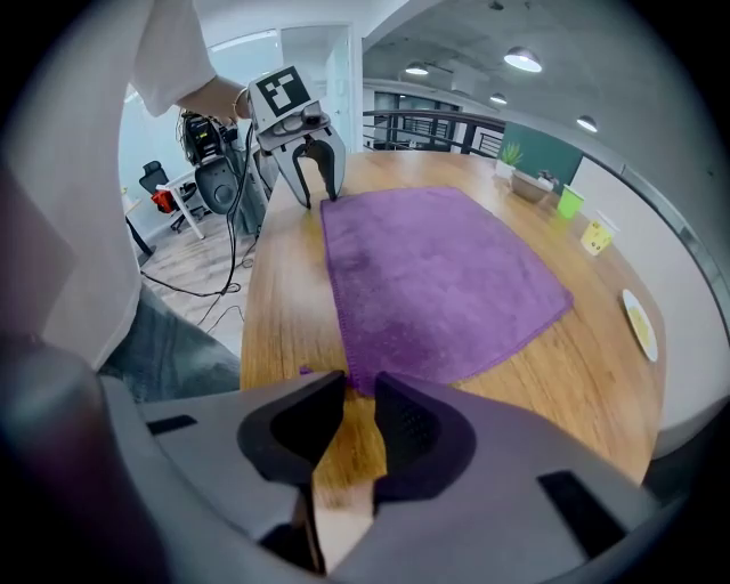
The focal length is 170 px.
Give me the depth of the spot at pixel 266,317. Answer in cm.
14.2 cm
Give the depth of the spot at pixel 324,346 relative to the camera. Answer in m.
0.126 m
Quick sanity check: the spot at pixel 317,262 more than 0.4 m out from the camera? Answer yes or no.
no
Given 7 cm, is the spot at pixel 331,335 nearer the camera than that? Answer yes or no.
no
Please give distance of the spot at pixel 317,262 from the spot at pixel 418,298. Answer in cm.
10.9 cm
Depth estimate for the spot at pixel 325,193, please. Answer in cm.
29.4 cm
